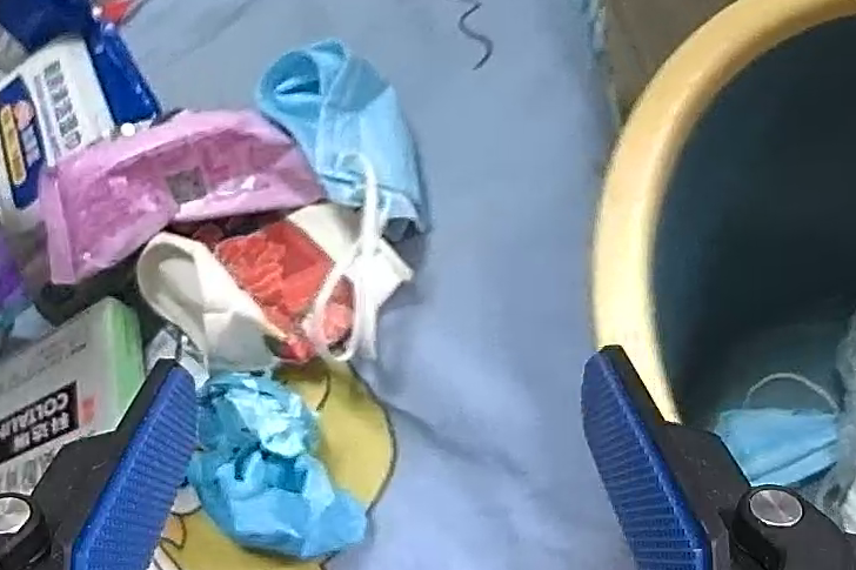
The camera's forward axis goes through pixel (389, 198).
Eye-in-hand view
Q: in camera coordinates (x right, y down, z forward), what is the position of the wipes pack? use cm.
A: [-15.3, -3.1, 28.5]
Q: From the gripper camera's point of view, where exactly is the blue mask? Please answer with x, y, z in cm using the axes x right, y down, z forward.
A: [-1.6, -2.6, 25.4]
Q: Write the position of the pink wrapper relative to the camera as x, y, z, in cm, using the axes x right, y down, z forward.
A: [-8.5, 0.0, 25.2]
